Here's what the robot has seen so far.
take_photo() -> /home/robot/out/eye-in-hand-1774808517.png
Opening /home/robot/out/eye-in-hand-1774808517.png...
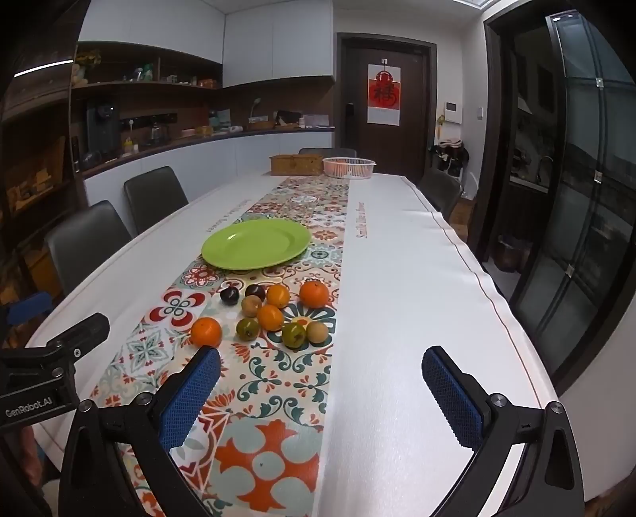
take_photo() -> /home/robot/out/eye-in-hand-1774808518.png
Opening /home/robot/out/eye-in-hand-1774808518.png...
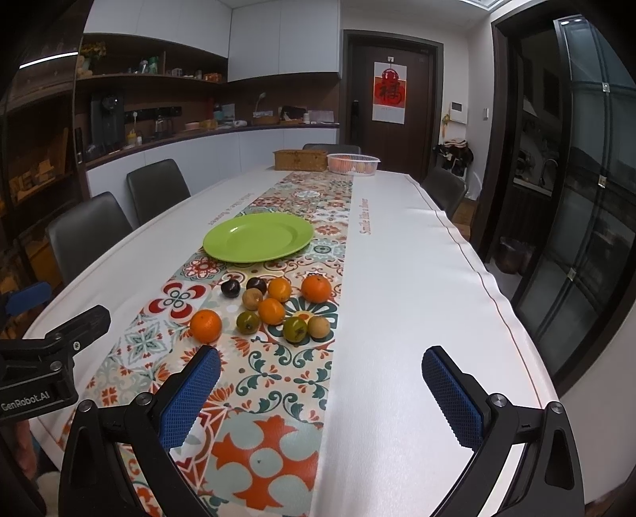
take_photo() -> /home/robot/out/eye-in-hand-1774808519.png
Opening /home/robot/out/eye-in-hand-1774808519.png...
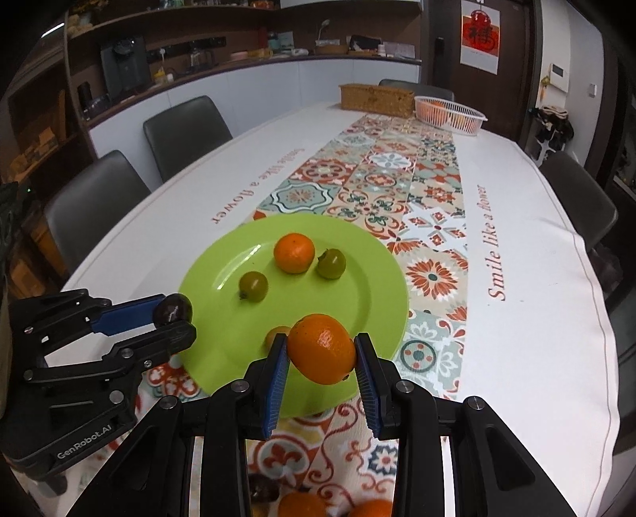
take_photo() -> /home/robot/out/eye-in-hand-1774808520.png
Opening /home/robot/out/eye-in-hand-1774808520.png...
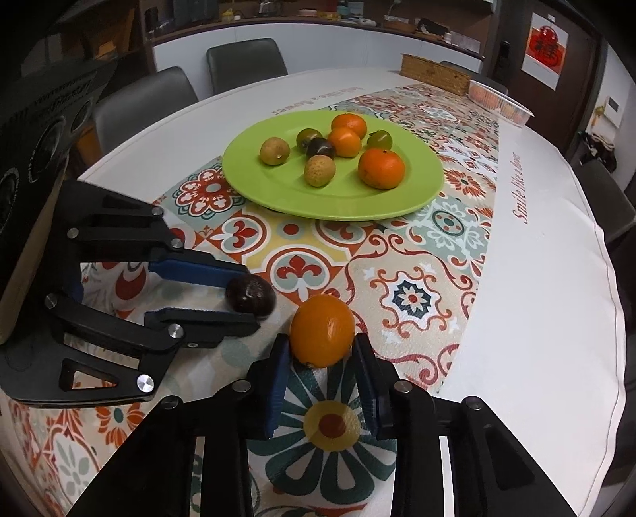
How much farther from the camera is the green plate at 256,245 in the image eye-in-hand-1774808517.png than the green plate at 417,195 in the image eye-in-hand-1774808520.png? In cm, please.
31cm.
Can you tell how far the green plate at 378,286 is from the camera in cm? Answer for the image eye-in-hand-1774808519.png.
22cm.
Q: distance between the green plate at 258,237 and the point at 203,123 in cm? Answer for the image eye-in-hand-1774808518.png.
202cm.
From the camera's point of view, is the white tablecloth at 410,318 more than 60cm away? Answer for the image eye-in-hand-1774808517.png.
No.
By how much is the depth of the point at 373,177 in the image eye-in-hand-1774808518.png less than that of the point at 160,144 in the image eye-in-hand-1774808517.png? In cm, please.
27cm.
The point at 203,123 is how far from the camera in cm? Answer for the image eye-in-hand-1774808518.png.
173cm.
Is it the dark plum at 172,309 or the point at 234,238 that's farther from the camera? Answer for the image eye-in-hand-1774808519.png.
The point at 234,238.
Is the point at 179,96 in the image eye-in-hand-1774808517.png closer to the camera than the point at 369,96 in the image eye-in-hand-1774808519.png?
No.
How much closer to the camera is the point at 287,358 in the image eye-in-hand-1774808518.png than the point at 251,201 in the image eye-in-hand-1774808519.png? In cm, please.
10cm.
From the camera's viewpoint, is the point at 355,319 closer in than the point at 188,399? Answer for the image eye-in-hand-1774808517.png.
No.
